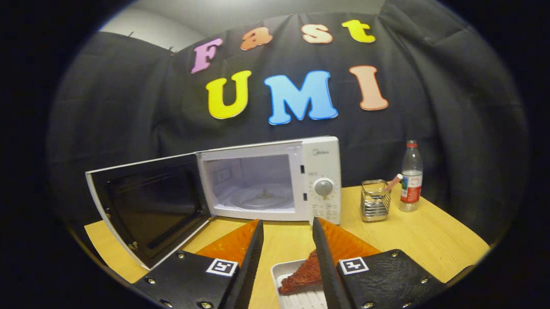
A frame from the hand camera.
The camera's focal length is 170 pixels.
The estimated distance from the plastic bottle located at x=411, y=176 to the small metal-banded holder located at x=375, y=200 is 11.9 cm.
The 3D distance between point x=390, y=101 and point x=198, y=64 comes to 125.4 cm.
The distance from the camera to the small metal-banded holder located at x=375, y=200 is 32.0 cm.
